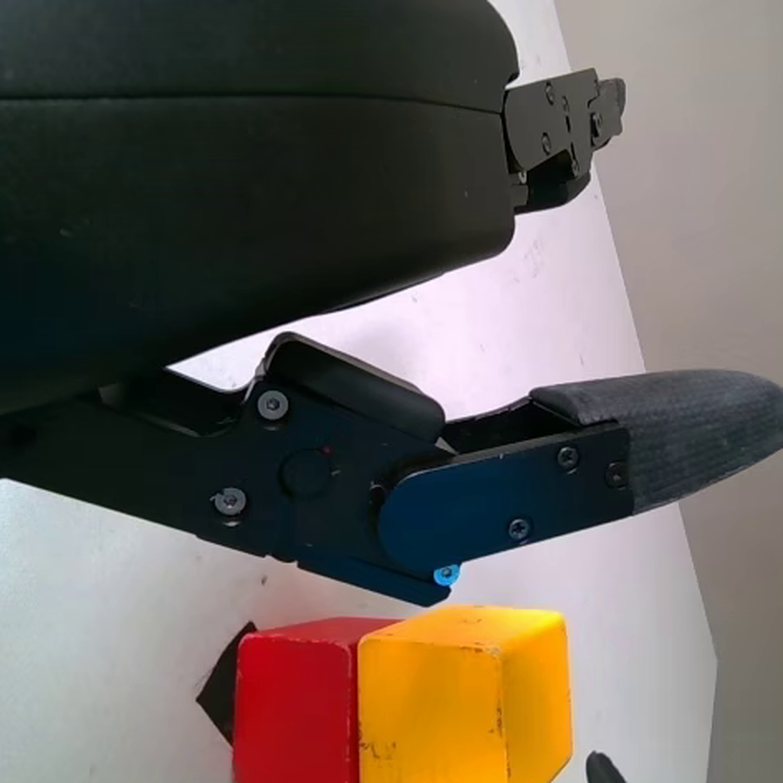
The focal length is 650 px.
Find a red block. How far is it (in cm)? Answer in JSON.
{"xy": [297, 674], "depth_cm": 19.1}
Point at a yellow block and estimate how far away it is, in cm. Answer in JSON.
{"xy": [462, 686], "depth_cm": 17.3}
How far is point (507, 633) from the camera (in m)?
0.184
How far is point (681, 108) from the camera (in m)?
0.548
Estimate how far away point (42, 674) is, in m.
0.154
